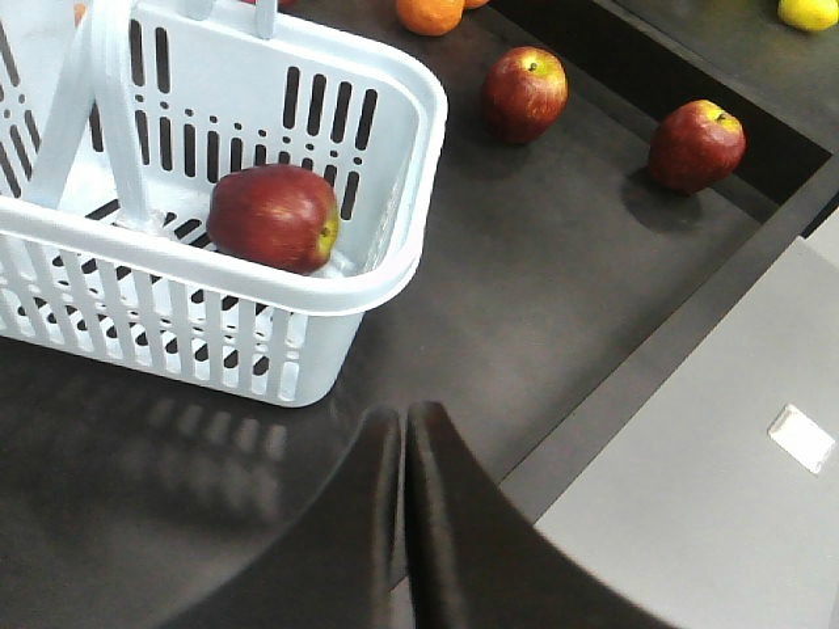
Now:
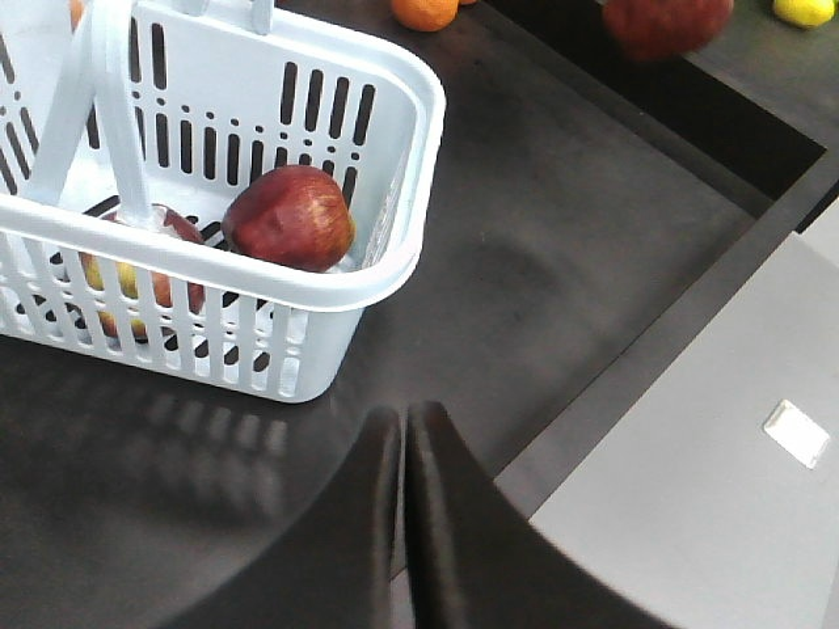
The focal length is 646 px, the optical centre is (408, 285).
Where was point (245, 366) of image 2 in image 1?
[245, 370]
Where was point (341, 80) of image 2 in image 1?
[344, 85]
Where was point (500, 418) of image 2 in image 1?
[502, 423]
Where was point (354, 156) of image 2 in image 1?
[356, 161]
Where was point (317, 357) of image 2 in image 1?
[317, 361]
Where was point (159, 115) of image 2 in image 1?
[162, 119]
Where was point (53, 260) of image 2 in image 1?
[54, 262]
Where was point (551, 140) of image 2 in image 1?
[555, 144]
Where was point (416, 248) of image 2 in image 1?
[416, 252]
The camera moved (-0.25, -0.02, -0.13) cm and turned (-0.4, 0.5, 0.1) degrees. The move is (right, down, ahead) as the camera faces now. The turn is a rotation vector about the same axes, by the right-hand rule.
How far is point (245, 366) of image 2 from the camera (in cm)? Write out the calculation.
In image 1: (245, 370)
Lens distortion: small
Corrected for the turn = (245, 370) rotated by (0.4, -0.5, -0.1) degrees = (239, 366)
Shift in x = 239 − 245 = -6 px, too small to triangulate
Depth by eye ≈ 35.0 cm
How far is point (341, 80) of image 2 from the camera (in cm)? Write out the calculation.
In image 1: (344, 85)
Lens distortion: small
Corrected for the turn = (344, 85) rotated by (0.4, -0.5, -0.1) degrees = (338, 80)
Shift in x = 338 − 341 = -3 px, too small to triangulate
Depth by eye ≈ 39.5 cm
